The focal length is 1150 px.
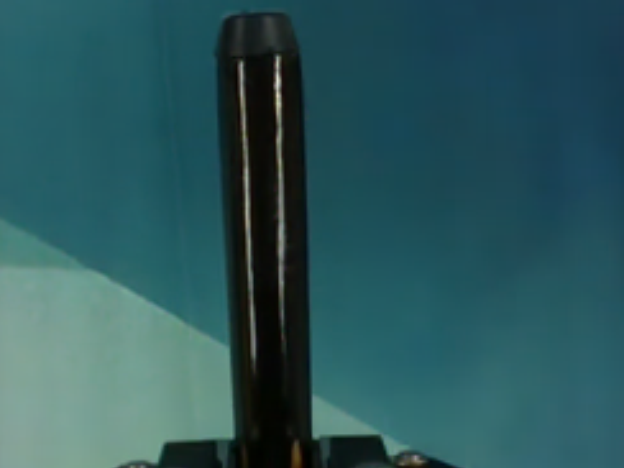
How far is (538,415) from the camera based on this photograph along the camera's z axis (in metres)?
0.402

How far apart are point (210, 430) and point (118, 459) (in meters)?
0.033

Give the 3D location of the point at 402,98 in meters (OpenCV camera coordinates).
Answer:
(0.032, -0.048, 0.406)

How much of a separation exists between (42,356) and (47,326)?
1.1 centimetres

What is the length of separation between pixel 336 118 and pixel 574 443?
138 mm

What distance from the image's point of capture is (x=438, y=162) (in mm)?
405

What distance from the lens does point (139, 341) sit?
0.401 meters

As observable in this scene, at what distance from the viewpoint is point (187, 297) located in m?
0.401

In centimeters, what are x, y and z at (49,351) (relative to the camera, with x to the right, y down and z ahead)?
(-9.0, 4.1, 40.0)

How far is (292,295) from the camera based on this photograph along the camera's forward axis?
0.501 feet

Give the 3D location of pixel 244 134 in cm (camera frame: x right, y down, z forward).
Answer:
(-0.9, -1.3, 15.0)

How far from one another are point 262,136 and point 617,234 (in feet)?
0.917

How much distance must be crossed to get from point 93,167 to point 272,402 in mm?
264

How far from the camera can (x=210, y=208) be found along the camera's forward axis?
0.403 meters

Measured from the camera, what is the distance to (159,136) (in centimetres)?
40.3

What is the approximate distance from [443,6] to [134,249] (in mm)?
139

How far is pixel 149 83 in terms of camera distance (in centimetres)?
40.4

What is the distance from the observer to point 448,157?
1.330ft
